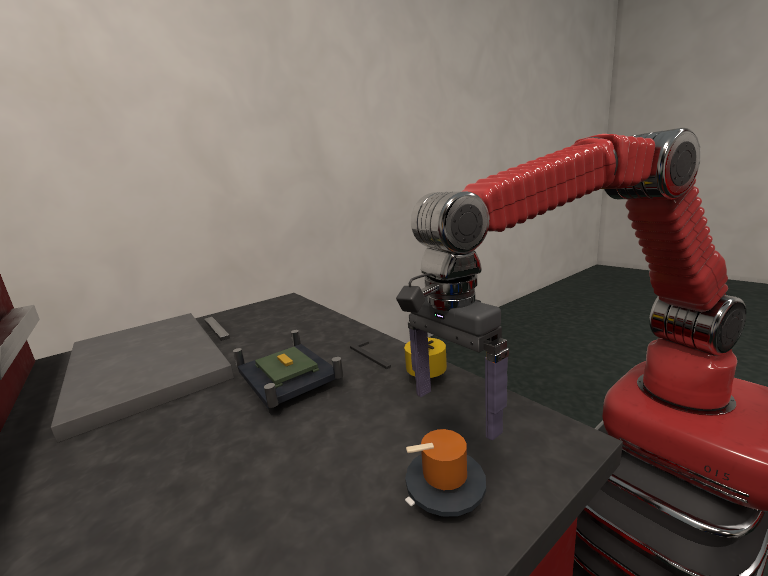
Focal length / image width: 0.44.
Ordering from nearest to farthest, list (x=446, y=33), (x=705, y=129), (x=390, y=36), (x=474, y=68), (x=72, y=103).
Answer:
(x=72, y=103) → (x=390, y=36) → (x=446, y=33) → (x=474, y=68) → (x=705, y=129)

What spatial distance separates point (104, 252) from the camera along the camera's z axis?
5.631 feet

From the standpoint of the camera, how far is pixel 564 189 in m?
0.480

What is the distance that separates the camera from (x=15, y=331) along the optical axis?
0.865 m

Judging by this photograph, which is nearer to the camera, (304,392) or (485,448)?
(485,448)

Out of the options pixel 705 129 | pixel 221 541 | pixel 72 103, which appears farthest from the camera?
pixel 705 129

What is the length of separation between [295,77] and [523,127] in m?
2.389

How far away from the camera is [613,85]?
440.5 cm

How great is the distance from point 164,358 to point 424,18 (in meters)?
2.838

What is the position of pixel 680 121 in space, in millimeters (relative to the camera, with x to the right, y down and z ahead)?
(3336, -1873, 3989)

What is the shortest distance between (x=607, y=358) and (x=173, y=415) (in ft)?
9.092

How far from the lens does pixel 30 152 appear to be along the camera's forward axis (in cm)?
151.0

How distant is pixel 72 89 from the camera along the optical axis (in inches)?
61.15

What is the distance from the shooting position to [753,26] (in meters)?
3.410

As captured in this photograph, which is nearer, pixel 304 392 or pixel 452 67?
pixel 304 392

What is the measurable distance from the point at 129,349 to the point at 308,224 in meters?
1.402

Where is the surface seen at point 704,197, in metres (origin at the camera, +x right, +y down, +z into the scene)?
(3.598, -1.016, 3.980)

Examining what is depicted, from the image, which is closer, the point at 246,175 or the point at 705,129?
the point at 246,175

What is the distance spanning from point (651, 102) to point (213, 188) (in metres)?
4.904

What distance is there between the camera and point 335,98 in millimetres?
2286

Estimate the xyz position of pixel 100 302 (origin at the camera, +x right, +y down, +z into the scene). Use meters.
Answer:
(-1.392, 0.071, 1.741)

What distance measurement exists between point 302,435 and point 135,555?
0.288 meters

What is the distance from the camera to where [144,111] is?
1715 mm
